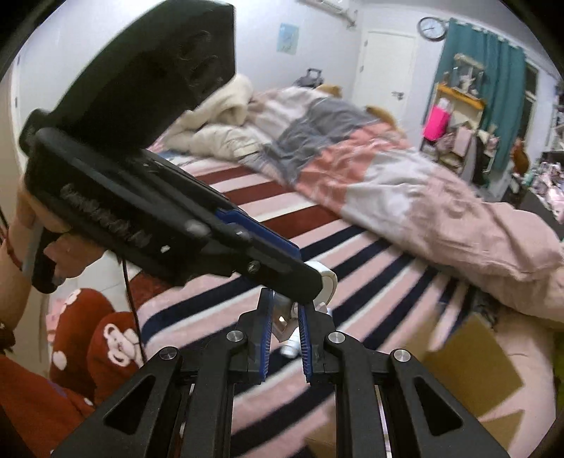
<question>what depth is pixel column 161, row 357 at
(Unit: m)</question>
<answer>0.064</answer>
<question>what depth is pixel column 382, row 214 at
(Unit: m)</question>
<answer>0.461</answer>
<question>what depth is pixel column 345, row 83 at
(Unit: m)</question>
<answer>2.581</answer>
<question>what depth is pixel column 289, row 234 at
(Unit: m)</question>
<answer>0.465</answer>
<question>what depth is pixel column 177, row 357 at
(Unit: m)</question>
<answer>0.066</answer>
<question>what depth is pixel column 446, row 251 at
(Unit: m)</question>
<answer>0.356</answer>
